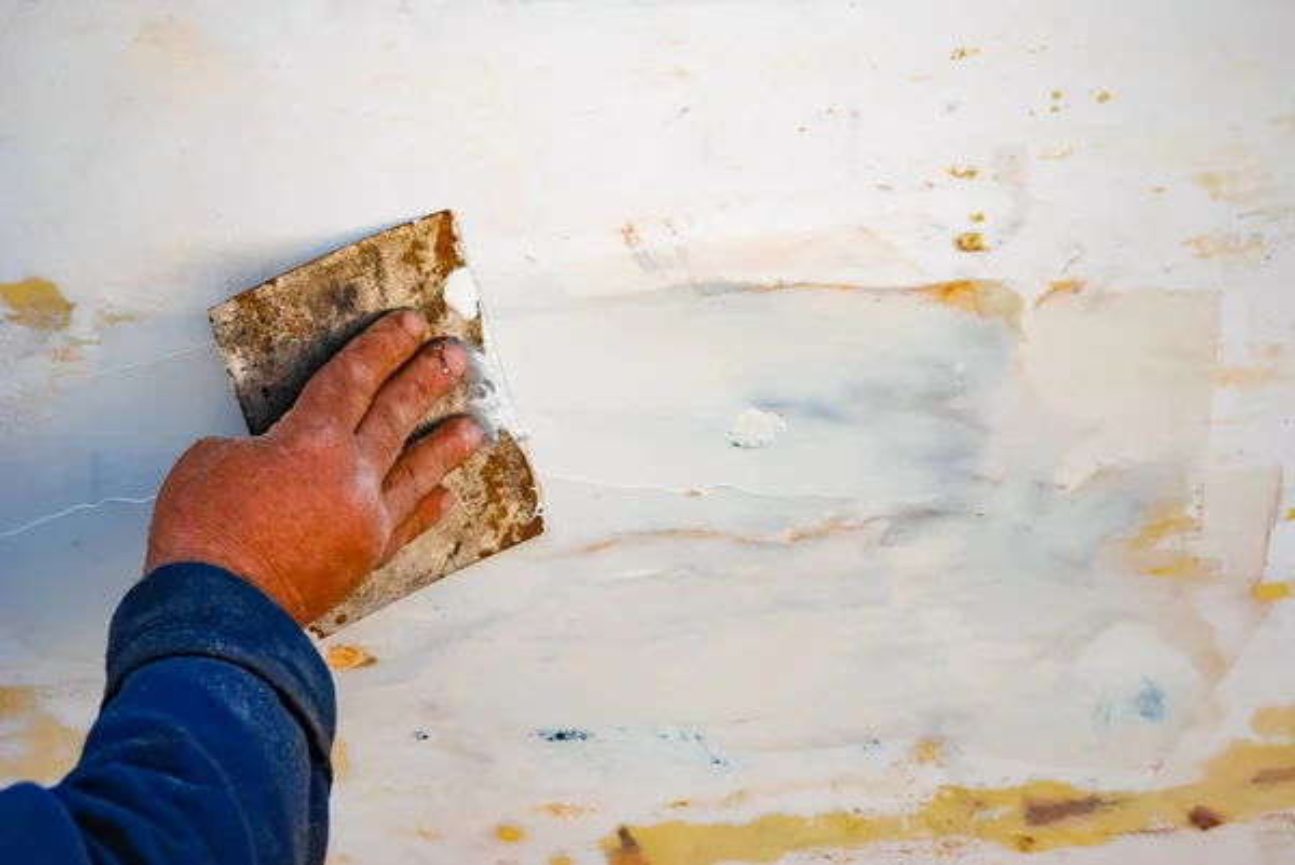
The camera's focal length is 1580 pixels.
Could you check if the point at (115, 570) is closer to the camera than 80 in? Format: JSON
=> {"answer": true}
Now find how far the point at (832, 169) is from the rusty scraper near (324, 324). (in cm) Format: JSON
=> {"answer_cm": 26.4}
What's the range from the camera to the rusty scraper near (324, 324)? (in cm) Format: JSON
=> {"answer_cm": 78.9}
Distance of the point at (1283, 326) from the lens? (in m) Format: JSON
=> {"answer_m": 0.811}
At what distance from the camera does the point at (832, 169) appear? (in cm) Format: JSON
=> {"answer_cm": 78.7}
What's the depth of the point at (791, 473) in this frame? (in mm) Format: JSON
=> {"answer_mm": 855}
